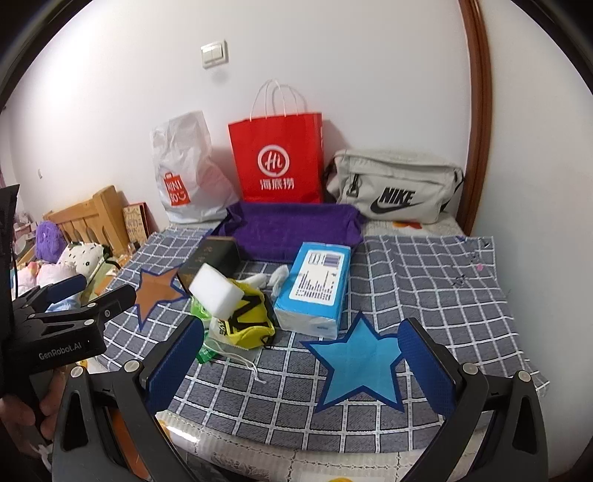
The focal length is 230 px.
Is the yellow pouch at pixel (250, 315) less than 15 cm away from where the picture was taken? True or false? -> false
Where along the depth axis is point (477, 213), counting from the camera in cm? -> roughly 58.4 cm
Camera-to-blue tissue pack at pixel (315, 286) range in cm? -> roughly 33.2 cm
Which is nearer to the camera, would you say: point (417, 390) or point (196, 184)? -> point (417, 390)
Which one is more distant from the lens: point (242, 436) or point (406, 242)? -> point (406, 242)
Check whether the distance from the camera to point (182, 180) is below 100 cm. True or false? -> true
i need the depth for point (322, 425)
Measure in cm. -> roughly 21.1 cm
